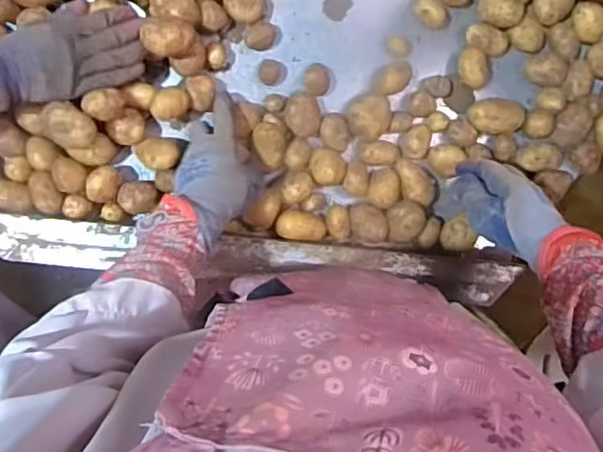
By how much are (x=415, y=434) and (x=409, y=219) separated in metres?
0.447

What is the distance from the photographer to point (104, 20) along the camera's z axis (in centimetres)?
62.0

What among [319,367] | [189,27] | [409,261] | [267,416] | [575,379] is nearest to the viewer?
[267,416]

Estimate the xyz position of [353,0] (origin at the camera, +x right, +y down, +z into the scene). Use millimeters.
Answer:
(61, -264, 714)

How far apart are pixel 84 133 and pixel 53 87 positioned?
0.176 feet

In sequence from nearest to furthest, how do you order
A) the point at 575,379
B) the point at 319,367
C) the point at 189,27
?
the point at 319,367 < the point at 575,379 < the point at 189,27

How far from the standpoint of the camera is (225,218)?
58.1 cm

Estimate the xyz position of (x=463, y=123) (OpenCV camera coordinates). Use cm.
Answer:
(19.1, -12.1, 72.0)

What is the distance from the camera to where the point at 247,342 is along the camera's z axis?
323mm

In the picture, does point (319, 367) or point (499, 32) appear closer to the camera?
point (319, 367)

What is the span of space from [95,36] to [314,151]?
26.1cm

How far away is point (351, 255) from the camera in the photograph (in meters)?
0.681

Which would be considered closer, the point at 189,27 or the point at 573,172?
the point at 189,27

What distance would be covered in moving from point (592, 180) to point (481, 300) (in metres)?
0.438

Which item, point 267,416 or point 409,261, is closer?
point 267,416

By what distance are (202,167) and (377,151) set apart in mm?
213

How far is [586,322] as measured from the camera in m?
0.492

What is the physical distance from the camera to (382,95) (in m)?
0.691

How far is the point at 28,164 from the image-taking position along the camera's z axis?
669mm

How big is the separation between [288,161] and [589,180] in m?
0.580

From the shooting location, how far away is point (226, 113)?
0.651m

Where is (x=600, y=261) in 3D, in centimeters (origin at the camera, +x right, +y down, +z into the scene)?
(25.9, 3.1, 52.7)

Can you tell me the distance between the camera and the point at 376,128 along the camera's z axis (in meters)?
0.698
